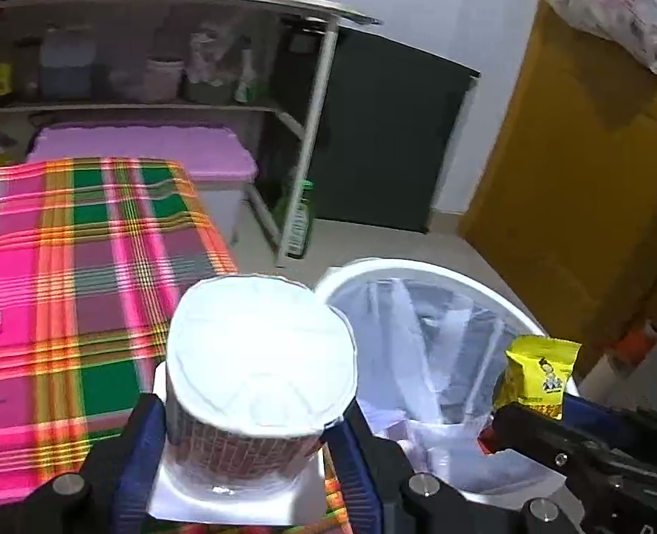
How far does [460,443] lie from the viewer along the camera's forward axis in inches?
15.24

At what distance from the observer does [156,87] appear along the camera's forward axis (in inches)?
40.00

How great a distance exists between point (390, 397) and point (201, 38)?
3.064 ft

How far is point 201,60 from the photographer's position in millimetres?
1008

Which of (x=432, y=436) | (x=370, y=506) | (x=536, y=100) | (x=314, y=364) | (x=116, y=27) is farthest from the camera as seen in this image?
(x=536, y=100)

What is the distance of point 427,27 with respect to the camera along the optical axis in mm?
1381

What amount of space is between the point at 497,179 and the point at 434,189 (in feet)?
0.874

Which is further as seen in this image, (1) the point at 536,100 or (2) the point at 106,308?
(1) the point at 536,100

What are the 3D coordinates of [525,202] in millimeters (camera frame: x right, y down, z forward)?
(736, -241, 1436)

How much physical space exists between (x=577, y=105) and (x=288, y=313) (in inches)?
58.74

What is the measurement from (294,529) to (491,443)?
3.94 inches

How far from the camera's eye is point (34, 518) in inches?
1.98

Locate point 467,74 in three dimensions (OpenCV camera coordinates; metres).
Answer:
(0.519, -0.675, 1.341)

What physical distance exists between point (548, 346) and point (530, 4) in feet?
5.319

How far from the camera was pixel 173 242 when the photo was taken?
332mm

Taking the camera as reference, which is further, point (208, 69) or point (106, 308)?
point (208, 69)

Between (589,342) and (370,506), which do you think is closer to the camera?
(370,506)

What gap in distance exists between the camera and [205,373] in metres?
0.087

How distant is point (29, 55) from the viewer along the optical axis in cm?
83.4

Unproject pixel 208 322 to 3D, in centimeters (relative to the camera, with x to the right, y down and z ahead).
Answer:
(-2.8, 1.3, 9.6)

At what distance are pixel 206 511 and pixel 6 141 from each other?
51.39 inches

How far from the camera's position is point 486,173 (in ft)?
5.261

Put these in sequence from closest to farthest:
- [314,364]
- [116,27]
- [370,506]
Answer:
[370,506] < [314,364] < [116,27]
